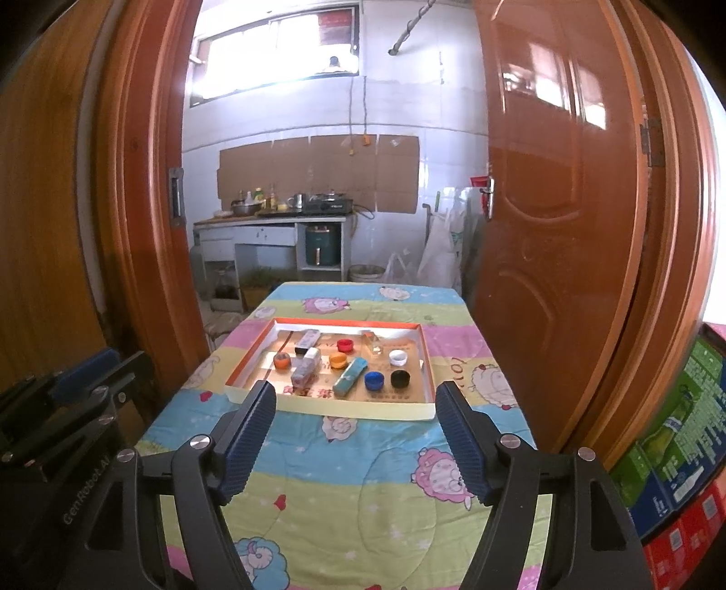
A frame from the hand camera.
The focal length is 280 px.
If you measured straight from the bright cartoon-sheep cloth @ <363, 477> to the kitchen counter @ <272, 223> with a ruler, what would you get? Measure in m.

1.841 m

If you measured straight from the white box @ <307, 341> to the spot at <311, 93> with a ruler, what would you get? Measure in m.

2.342 m

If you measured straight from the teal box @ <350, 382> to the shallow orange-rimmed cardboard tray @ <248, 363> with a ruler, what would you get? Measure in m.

0.177 m

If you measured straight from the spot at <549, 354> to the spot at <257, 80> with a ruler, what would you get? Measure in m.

2.898 m

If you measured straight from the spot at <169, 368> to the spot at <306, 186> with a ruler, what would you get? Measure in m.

2.135 m

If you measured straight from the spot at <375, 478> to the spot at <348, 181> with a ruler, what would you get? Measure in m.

2.246 m

